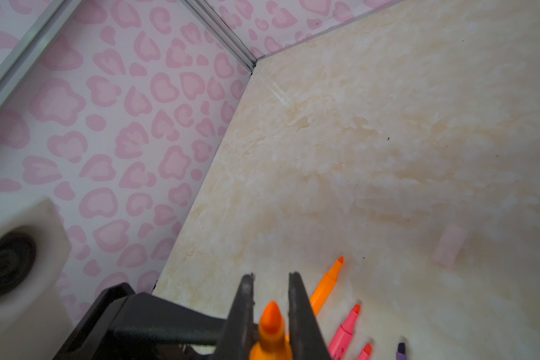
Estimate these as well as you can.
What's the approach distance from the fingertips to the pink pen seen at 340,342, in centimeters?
~6.2 cm.
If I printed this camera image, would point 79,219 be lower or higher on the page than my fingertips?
Higher.
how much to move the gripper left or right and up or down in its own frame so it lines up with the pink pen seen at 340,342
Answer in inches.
Right 2.9 in / down 6.5 in.
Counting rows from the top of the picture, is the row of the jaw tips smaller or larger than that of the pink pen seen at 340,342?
Smaller.
